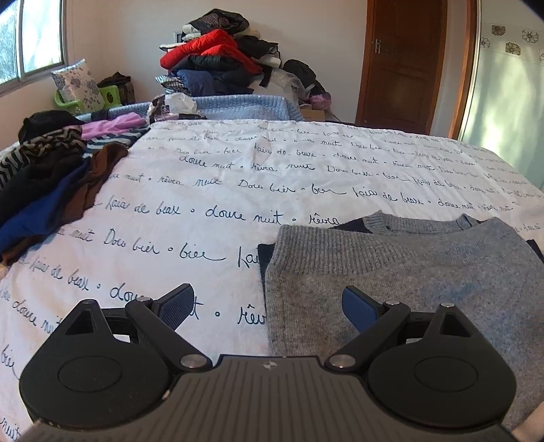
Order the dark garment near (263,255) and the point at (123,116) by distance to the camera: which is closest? The dark garment near (263,255).
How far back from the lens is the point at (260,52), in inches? Depth: 60.6 inches.
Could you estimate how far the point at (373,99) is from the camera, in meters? 2.108 meters.
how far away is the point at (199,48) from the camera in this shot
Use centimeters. The point at (199,48) sits about 132.9 centimeters away.
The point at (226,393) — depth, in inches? Looks like 1.8 inches.
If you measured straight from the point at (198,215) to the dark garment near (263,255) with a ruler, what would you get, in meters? Looks like 0.107 meters.
